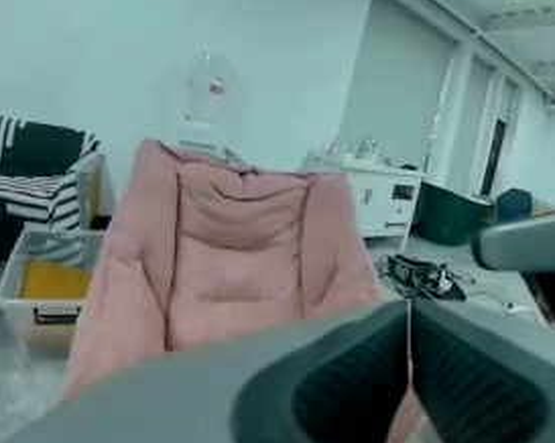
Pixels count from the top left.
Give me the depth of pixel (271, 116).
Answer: Roughly 239 cm.
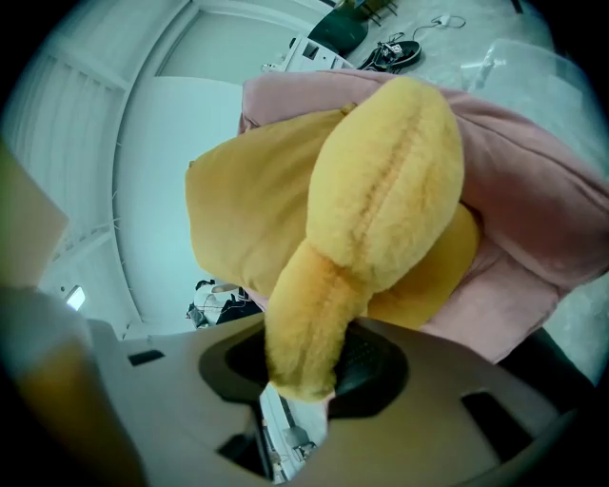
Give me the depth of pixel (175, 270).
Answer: Roughly 169 cm.
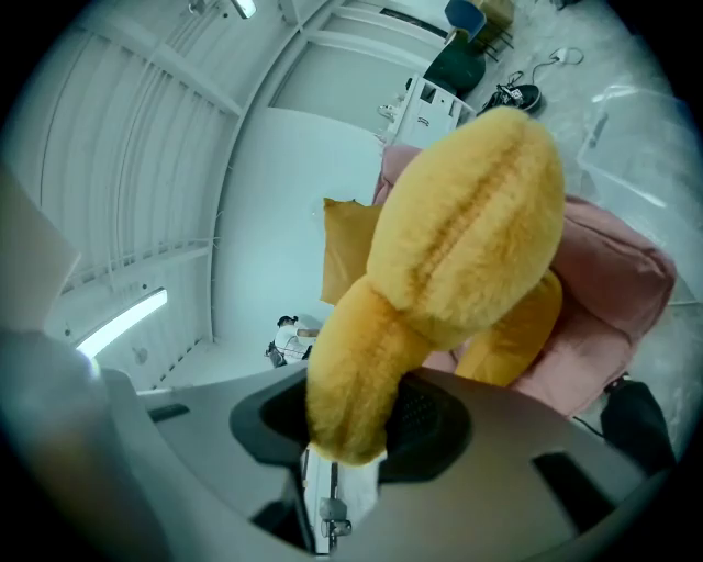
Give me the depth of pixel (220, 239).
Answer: Roughly 203 cm.
